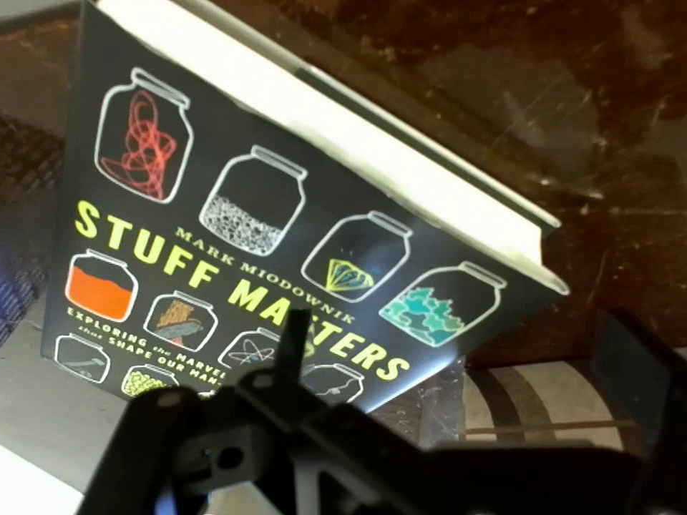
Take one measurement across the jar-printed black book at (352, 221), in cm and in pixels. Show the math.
Physical size ≈ 15.2 cm
Endpoints: (62, 187), (539, 244)
Apparent size = √((539 - 62)² + (244 - 187)²) = 480 px
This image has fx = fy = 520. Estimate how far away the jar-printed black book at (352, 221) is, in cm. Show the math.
Distance = focal length · physical size / apparent size = 520 · 15.2 / 480 = 16.5 cm
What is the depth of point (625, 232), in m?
0.173
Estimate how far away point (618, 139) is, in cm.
14.9
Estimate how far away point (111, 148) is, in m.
0.152
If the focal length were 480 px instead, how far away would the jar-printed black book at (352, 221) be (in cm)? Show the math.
Distance = focal length · physical size / apparent size = 480 · 15.2 / 480 = 15.2 cm
